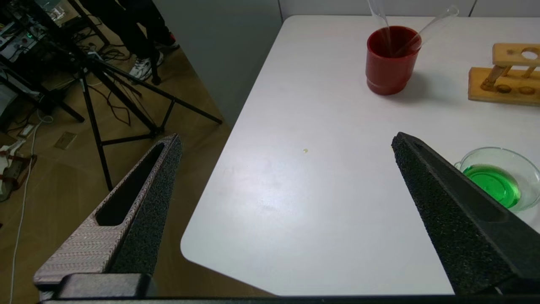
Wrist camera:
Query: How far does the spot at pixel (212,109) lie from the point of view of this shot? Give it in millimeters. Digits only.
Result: 1702
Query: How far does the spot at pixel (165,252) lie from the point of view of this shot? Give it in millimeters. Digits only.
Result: 1264
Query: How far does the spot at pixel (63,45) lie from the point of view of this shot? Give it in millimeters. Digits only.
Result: 1112
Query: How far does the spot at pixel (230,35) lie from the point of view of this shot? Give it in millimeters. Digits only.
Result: 832
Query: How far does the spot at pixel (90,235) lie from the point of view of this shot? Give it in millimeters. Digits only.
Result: 72
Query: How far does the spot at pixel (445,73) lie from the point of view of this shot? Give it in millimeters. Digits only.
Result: 489
